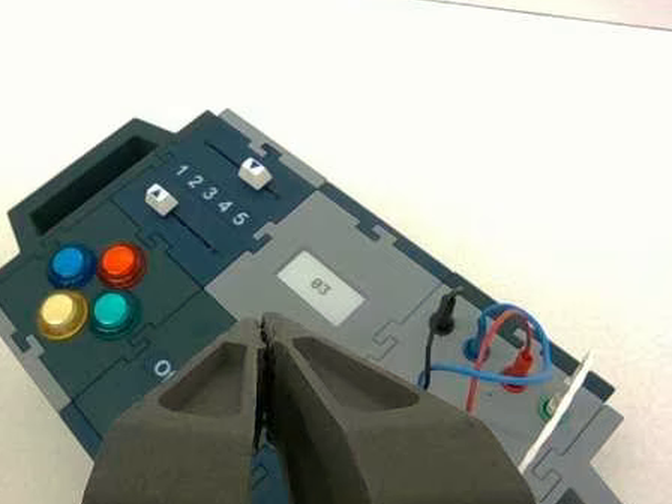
Question: What distance separates the small display at (320, 288) from the camera in centimetres?
Answer: 38

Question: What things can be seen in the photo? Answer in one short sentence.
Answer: A robot gripper is over a board with round buttons, two sliders, a small display, and plugs with wires, all on a pale surface.

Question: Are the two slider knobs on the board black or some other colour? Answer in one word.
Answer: White

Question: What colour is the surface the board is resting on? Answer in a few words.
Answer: White or off-white

